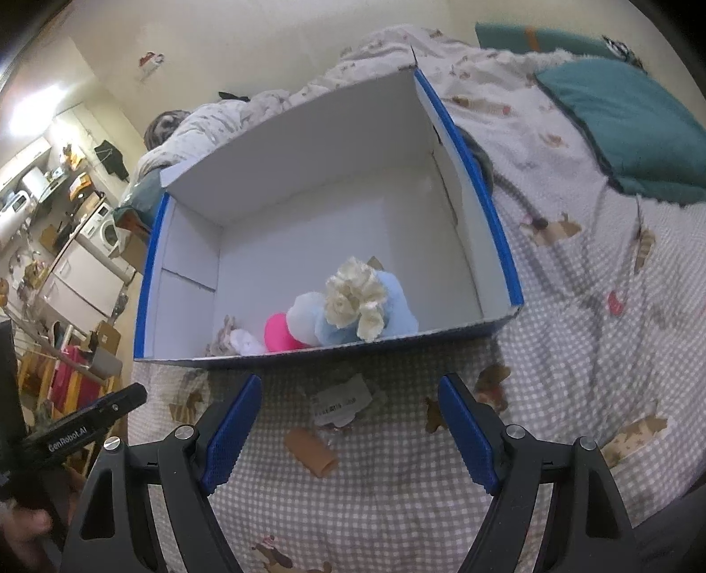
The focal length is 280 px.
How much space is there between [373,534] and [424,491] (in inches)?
1.93

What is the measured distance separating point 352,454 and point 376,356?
0.087 meters

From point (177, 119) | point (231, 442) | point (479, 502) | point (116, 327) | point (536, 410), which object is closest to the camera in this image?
point (231, 442)

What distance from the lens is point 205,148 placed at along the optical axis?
2.409 ft

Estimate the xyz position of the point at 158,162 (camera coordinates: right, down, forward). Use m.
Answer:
(-0.535, -0.357, 0.562)

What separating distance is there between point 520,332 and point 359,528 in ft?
0.659

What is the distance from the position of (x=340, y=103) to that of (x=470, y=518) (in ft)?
1.164

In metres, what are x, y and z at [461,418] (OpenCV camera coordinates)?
(0.038, 0.046, 0.083)

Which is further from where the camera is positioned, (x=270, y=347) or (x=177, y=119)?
(x=177, y=119)

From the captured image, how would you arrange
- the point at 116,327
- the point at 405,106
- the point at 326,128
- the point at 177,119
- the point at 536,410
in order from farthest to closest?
the point at 116,327 > the point at 177,119 > the point at 326,128 > the point at 405,106 > the point at 536,410

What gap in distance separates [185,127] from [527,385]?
1.205m

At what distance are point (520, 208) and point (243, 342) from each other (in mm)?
346

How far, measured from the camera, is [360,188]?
1.024ft

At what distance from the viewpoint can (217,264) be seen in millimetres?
368

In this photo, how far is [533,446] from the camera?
58mm

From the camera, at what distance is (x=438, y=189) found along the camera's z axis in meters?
0.272

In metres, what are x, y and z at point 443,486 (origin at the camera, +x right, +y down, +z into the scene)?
(0.060, 0.129, 0.136)

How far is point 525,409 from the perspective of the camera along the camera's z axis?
14.7 cm

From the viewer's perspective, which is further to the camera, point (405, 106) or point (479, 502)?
point (405, 106)

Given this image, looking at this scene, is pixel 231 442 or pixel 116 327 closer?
pixel 231 442

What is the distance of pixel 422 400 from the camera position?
7.75 inches

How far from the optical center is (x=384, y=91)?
0.215 meters

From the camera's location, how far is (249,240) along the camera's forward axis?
0.357m
